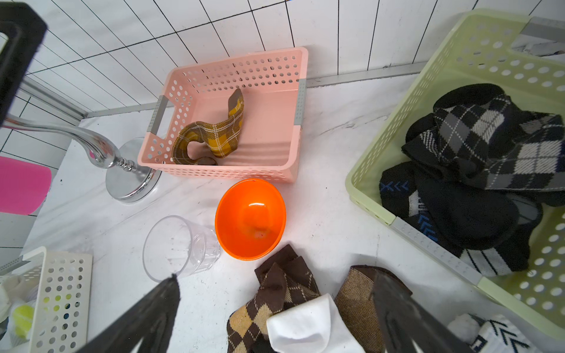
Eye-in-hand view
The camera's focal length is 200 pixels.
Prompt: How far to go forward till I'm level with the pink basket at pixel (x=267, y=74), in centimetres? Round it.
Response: 37 cm along the approach axis.

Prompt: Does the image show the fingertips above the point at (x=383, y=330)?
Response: Yes.

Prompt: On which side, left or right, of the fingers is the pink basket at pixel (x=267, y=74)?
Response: Left, as far as I can tell.

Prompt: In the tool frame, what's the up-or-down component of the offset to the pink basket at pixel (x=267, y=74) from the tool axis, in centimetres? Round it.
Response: Estimate: 8 cm up.

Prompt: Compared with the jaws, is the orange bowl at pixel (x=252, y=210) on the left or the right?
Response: Hmm, left.

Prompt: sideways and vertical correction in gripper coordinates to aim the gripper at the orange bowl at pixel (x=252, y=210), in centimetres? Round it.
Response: It's 4 cm to the left and 11 cm down.

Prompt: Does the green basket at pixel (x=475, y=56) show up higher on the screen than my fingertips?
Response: Yes.

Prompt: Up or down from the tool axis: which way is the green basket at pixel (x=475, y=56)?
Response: The gripper should go up.

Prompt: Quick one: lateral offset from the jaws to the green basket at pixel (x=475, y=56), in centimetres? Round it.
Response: Best guess: 30 cm to the right.

